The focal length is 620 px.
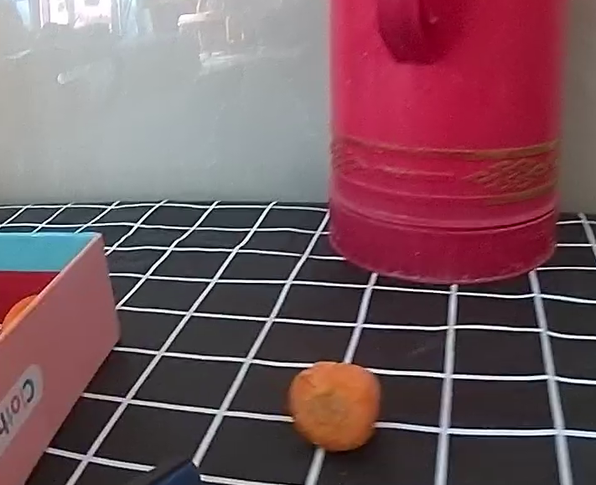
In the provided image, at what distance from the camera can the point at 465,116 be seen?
0.309 meters

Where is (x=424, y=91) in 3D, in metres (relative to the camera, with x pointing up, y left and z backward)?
(0.078, -0.062, -0.309)

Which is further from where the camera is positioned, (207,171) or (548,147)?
(207,171)

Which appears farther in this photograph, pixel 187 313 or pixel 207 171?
pixel 207 171

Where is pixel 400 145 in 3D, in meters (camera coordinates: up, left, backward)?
(0.052, -0.053, -0.327)

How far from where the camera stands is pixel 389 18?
27.4 cm

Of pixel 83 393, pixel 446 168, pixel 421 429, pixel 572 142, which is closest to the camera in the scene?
pixel 421 429

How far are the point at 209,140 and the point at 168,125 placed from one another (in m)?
0.039

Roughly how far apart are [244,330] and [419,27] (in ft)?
0.550

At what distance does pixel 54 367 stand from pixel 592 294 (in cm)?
27.4

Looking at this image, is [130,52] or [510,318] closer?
[510,318]

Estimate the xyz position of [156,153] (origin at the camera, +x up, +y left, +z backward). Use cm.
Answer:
(7.6, 12.1, -51.7)

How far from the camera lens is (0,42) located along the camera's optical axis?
0.514m

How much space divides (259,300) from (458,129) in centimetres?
13.9

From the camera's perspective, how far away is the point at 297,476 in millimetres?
213

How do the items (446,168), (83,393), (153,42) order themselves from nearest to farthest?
(83,393) → (446,168) → (153,42)

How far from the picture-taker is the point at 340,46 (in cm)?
34.1

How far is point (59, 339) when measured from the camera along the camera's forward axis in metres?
0.246

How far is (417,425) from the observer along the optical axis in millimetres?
232

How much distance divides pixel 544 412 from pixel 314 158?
0.986ft

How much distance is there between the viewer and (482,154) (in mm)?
316

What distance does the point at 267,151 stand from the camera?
0.494 metres

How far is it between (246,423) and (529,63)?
228 millimetres
